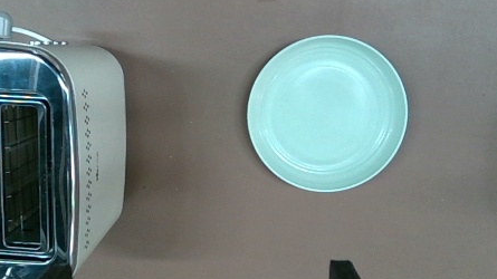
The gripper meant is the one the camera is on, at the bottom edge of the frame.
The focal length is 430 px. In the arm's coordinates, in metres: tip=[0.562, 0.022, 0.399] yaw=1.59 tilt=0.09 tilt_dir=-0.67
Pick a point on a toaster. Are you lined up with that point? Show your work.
Toaster: pixel (93, 148)
Spot straight below the gripper: (241, 107)
Error right in the image ≈ -0.147 m
Error up in the image ≈ -0.019 m
Image right, in the arm's axes = (cos(yaw), sin(yaw)) = (cos(1.59), sin(1.59)) = (-0.019, 1.000)
Image up, in the arm's axes = (-sin(yaw), cos(yaw)) = (-1.000, -0.019)
Move = error right × image right + error up × image up = -0.147 × (-0.019, 1.000) + (-0.019) × (-1.000, -0.019) = (0.022, -0.147) m
New position = tip + move = (0.562, 0.022) + (0.022, -0.147) = (0.584, -0.125) m
Distance to move = √(0.022² + (-0.147)²) = 0.149 m
Lined up (within 0.02 m)? 0.149 ≥ 0.02, so no
